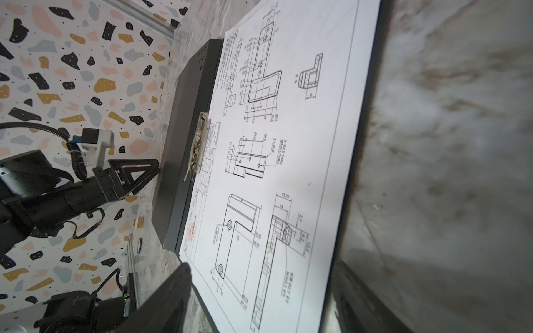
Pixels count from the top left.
In this image, how far are the gripper's fingertips from the drawing sheet at column 258, row 244? Roughly is fine. Use a full sentence.

Measured from the fingertips, the drawing sheet at column 258, row 244 is 2 inches away.

